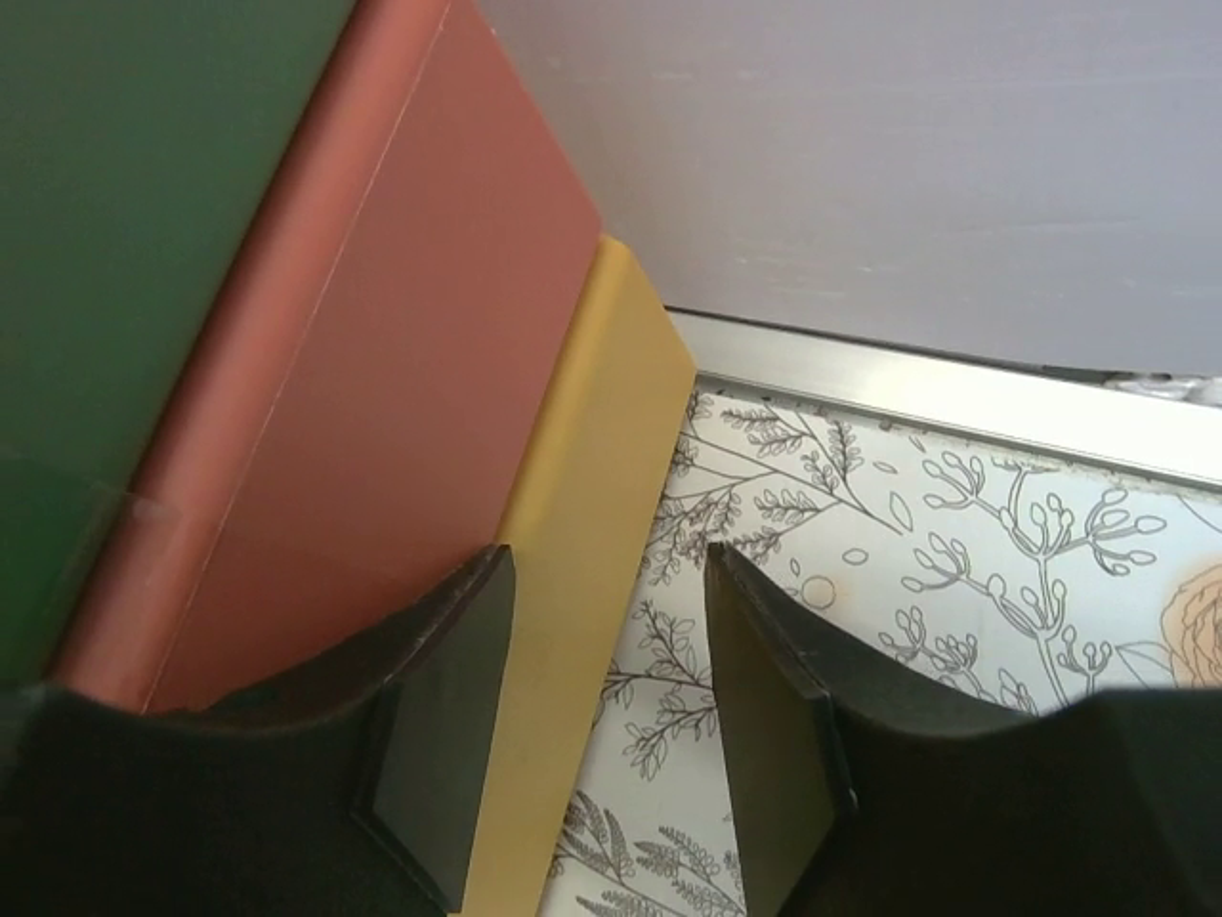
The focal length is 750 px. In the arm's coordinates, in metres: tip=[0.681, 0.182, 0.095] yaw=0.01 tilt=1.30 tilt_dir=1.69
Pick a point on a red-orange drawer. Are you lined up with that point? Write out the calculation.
Red-orange drawer: at (333, 459)
Spot straight below the gripper: (704, 631)
Error right in the image ≈ -0.019 m
Error up in the image ≈ 0.003 m
Image right, in the arm's axes = (cos(yaw), sin(yaw)) = (cos(0.01), sin(0.01)) = (1.000, 0.010)
Image up, in the arm's axes = (-sin(yaw), cos(yaw)) = (-0.010, 1.000)
Move = error right * image right + error up * image up = -0.019 * (1.000, 0.010) + 0.003 * (-0.010, 1.000) = (-0.019, 0.003) m
Target = tip + move = (0.681, 0.182) + (-0.019, 0.003) = (0.662, 0.185) m
Length of the move = sqrt((-0.019)^2 + 0.003^2) = 0.019 m
Lined up (within 0.02 m)? 0.019 < 0.02, so yes
